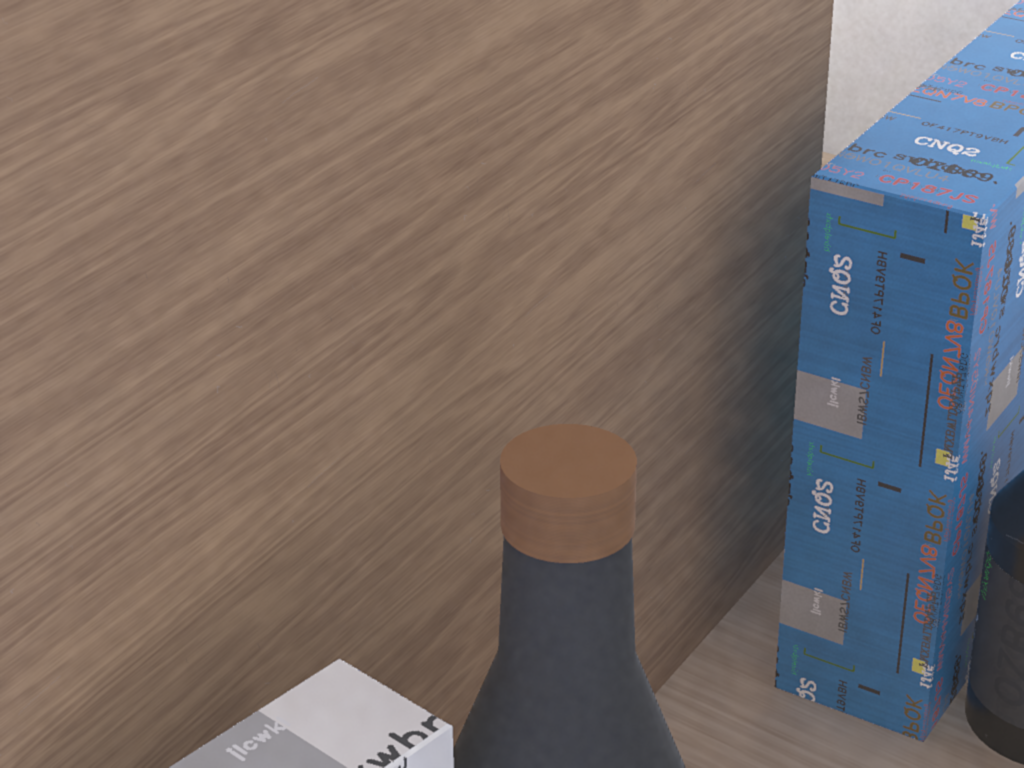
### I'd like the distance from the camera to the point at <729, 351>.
0.736 metres.

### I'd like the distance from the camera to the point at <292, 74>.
0.475 metres.

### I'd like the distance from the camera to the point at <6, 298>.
0.415 metres.

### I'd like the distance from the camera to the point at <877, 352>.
0.678 metres.

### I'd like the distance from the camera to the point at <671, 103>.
0.644 metres.

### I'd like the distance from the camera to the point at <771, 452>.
0.798 metres.

